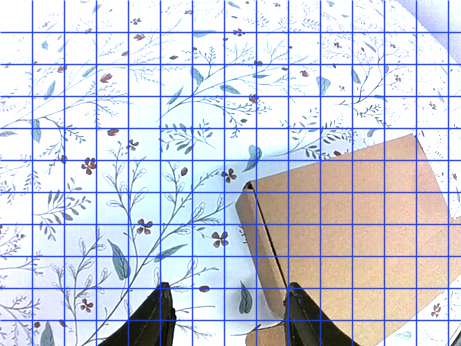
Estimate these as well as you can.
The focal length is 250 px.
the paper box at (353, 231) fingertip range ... 0.100 m
